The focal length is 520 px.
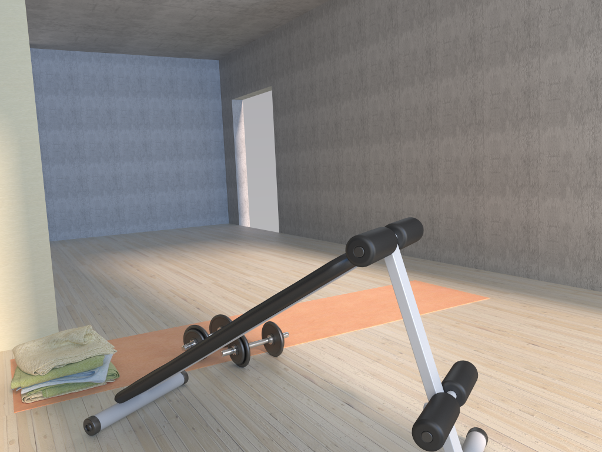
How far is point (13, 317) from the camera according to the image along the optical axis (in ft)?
9.39

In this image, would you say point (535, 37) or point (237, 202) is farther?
point (237, 202)

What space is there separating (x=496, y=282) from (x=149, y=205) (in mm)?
6008

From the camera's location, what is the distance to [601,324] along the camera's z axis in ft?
9.27

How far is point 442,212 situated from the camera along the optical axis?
4669mm

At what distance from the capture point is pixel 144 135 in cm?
828

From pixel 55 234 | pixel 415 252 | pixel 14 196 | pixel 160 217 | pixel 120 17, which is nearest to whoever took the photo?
pixel 14 196

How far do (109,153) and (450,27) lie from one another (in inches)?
220

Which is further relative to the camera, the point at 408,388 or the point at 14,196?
the point at 14,196

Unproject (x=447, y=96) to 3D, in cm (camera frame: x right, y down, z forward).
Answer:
(126, -112, 449)

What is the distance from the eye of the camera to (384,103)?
5.21 meters

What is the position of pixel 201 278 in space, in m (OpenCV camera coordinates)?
(-0.86, 0.46, 4.52)

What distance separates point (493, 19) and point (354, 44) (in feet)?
5.96

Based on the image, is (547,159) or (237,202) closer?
(547,159)

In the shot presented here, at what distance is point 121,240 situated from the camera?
24.4 feet

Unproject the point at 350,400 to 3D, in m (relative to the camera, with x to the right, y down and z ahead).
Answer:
(0.19, 0.69, 2.06)

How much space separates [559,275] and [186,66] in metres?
6.76

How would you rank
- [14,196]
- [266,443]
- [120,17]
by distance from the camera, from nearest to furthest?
[266,443], [14,196], [120,17]

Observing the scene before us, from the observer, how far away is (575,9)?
3.45m

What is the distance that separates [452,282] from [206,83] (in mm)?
6174

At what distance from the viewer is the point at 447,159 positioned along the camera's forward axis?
4.56m

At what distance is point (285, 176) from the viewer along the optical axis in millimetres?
7152

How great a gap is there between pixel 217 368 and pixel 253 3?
4.65 meters
